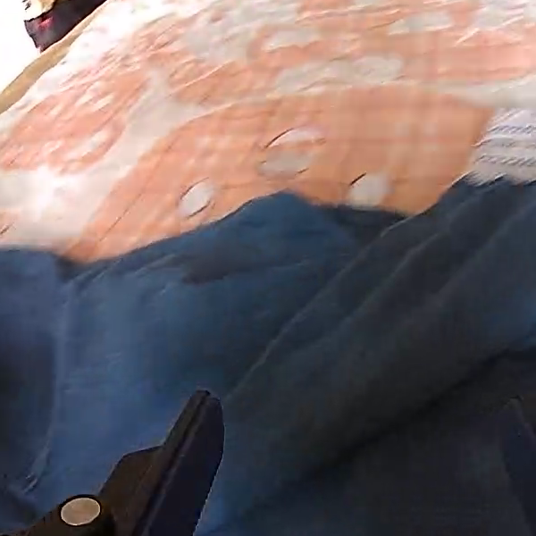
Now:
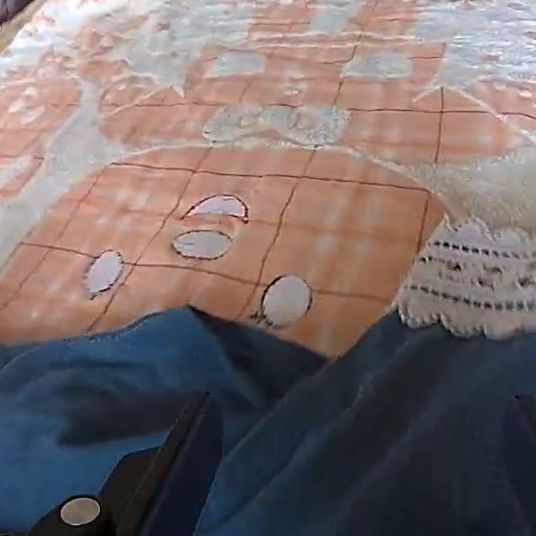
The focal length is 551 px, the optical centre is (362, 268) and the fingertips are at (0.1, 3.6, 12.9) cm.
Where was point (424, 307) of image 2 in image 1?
[488, 172]
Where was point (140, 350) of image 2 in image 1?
[245, 229]
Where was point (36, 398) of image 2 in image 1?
[154, 268]
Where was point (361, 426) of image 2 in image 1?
[448, 245]
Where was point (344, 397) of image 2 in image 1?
[431, 227]
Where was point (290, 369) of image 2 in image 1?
[383, 223]
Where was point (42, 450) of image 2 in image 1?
[161, 298]
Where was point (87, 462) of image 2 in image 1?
[206, 296]
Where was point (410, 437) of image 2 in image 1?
[491, 246]
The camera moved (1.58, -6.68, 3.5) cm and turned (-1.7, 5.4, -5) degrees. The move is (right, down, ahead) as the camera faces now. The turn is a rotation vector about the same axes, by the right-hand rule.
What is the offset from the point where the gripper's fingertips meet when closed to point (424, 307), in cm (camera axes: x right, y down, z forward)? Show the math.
Match in image 1: (488, 172)
Lens distortion: small
Corrected for the turn = (488, 172) rotated by (1.7, -5.4, 5) degrees = (443, 166)
Shift in y = 166 − 307 = -141 px
Pixels from centre = 166 − 268 = -102 px
Depth = (focal length × move down − pixels from centre × move ahead) ÷ shift = (551 × (-6.68) − (-102) × 3.5) ÷ (-141) = (-3680.68 − (-357)) ÷ (-141) = -3323.68 ÷ (-141) = 23.6 cm
Right of the camera = (x − centre x) × depth ÷ focal length = (424 − 362) × 23.6 ÷ 551 = 2.7 cm
Down from the camera = (y − centre y) × depth ÷ focal length = (307 − 268) × 23.6 ÷ 551 = 1.7 cm
From the fingertips = (right, down, depth) − fingertips = (2.7, 1.7, 23.6) − (0.1, 3.6, 12.9) = (2.6, -1.9, 10.7) cm
Between the fingers? no
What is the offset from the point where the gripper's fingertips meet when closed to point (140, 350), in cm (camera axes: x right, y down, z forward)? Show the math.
Match in image 1: (245, 229)
Lens distortion: large, but it mostly cancels out here
Corrected for the turn = (245, 229) rotated by (1.7, -5.4, 5) degrees = (194, 199)
Shift in y = 199 − 350 = -151 px
Pixels from centre = 199 − 268 = -69 px
Depth = (focal length × move down − pixels from centre × move ahead) ÷ shift = (551 × (-6.68) − (-69) × 3.5) ÷ (-151) = (-3680.68 − (-241.5)) ÷ (-151) = -3439.18 ÷ (-151) = 22.8 cm
Right of the camera ≈ -9.8 cm
Down from the camera ≈ 3.6 cm
From the fingertips = (right, down, depth) − fingertips = (-9.8, 3.6, 22.8) − (0.1, 3.6, 12.9) = (-9.9, 0.0, 9.9) cm
Between the fingers? no
